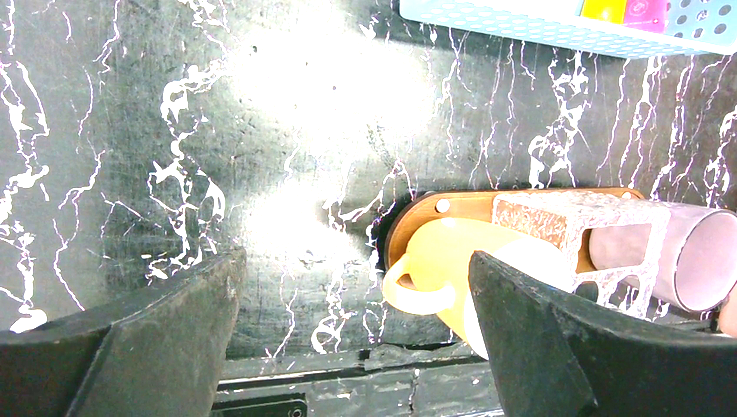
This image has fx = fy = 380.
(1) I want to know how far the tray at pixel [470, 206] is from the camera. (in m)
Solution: 0.322 m
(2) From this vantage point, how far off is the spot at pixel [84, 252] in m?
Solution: 0.260 m
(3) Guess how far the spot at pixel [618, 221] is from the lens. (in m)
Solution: 0.271 m
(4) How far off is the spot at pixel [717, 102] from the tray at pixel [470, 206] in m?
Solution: 0.370 m
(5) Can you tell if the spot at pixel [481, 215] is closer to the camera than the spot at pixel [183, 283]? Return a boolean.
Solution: false
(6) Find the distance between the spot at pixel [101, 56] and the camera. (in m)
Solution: 0.240 m
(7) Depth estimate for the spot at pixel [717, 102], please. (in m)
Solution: 0.440 m
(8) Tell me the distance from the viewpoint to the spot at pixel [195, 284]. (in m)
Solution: 0.105 m
